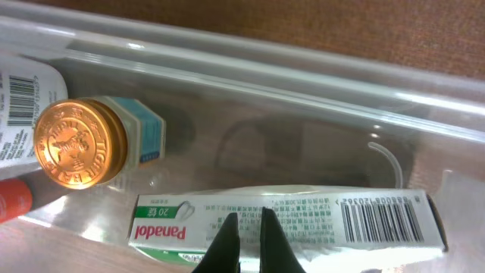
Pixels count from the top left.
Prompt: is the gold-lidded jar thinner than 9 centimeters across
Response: Yes

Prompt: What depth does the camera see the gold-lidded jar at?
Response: 10.3 centimeters

